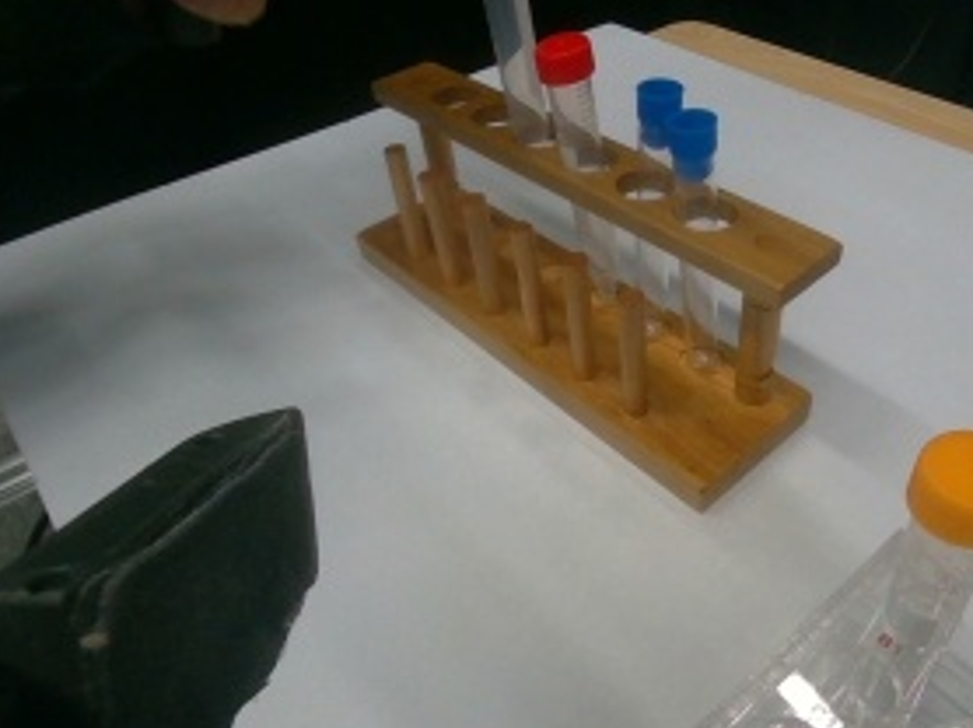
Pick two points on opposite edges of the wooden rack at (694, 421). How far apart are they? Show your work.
Real size ≈ 20.5 cm
Opposite edges: (400, 211), (803, 390)
Size in pixels = sqrt((803 - 400)^2 + (390 - 211)^2) = 441 px
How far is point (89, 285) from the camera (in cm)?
40.3
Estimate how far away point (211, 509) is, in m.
0.067
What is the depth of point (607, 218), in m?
0.285
